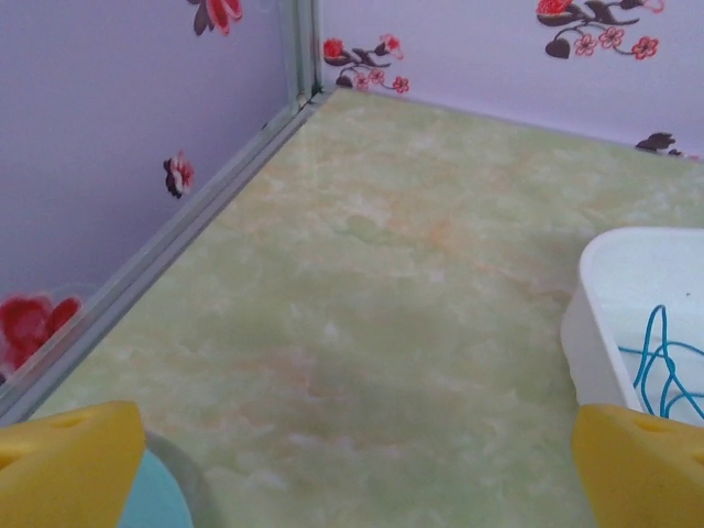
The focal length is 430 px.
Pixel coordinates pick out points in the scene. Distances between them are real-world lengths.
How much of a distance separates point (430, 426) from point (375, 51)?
42.9 centimetres

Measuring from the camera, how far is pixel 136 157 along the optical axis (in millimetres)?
355

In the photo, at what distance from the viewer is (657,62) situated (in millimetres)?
405

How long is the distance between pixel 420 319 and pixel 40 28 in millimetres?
295

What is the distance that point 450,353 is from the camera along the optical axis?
27.0 cm

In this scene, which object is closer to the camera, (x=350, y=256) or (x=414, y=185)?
(x=350, y=256)

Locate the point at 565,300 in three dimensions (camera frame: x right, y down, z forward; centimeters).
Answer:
(14.8, 2.6, 29.8)

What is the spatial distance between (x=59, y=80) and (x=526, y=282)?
34.3 centimetres

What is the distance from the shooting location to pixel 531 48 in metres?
0.438

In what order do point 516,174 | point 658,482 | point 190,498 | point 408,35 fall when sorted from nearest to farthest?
point 658,482, point 190,498, point 516,174, point 408,35

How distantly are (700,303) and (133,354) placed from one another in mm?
363

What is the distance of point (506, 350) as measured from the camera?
0.271 metres

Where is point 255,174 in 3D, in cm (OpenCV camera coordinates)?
(-8.9, -8.2, 39.9)

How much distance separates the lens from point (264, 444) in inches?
9.06

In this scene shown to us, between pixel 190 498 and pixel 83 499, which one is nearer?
pixel 83 499

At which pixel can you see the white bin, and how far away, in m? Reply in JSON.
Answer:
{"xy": [616, 297], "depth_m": 0.277}

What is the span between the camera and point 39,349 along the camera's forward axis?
0.316 meters

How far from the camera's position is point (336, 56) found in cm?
52.5
